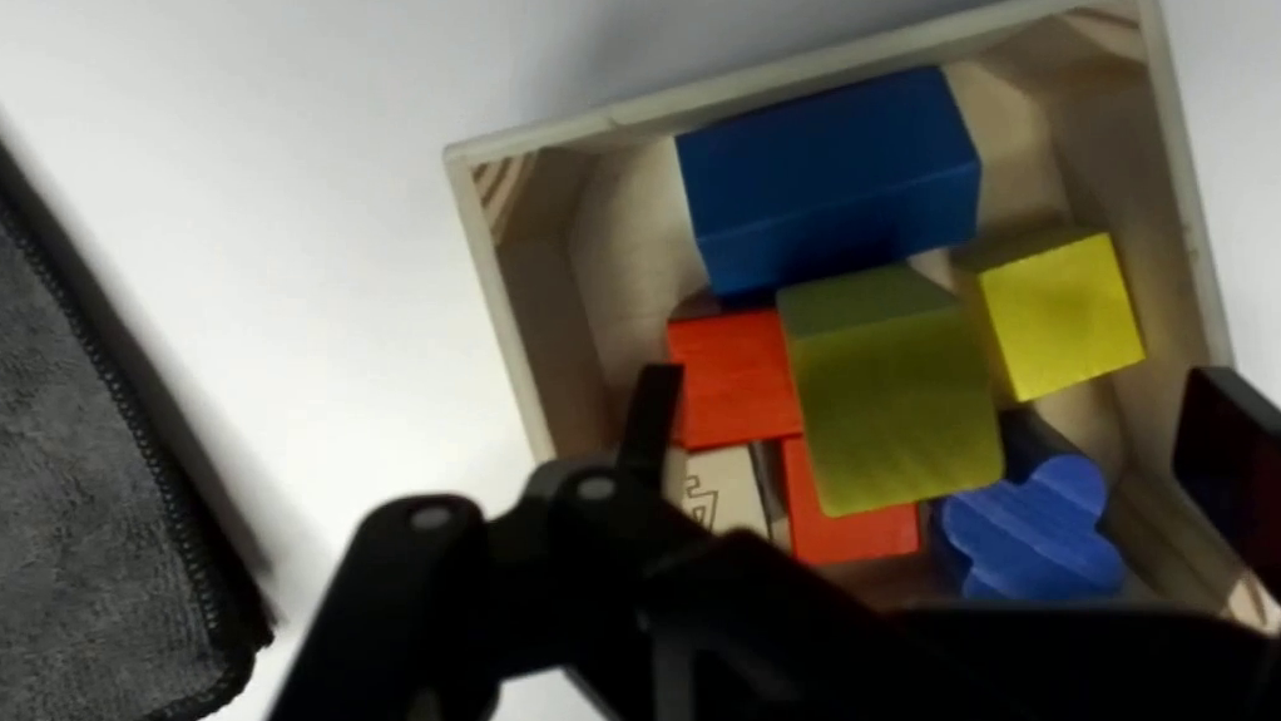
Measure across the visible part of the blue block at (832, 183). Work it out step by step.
Actual span ≈ 5.9 cm
Edge pixels: (693, 221), (972, 146)
Span in the image = √((972 − 693)² + (221 − 146)²) = 289 px
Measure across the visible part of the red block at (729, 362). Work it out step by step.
Actual span ≈ 2.9 cm
Edge pixels: (723, 314), (741, 442)
Span in the image = √((741 − 723)² + (442 − 314)²) = 129 px
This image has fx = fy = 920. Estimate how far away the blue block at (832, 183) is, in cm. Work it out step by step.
Depth = focal length × actual span / span in the image = 920 × 5.9 / 289 = 18.8 cm
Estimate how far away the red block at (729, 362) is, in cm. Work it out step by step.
Depth = focal length × actual span / span in the image = 920 × 2.9 / 129 = 20.7 cm
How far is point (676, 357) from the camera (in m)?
0.203
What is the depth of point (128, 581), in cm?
21.9
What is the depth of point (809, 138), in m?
0.195
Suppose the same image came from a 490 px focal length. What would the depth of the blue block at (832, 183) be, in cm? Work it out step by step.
Depth = focal length × actual span / span in the image = 490 × 5.9 / 289 = 10.0 cm
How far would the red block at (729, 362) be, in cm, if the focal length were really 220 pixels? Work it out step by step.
Depth = focal length × actual span / span in the image = 220 × 2.9 / 129 = 4.9 cm
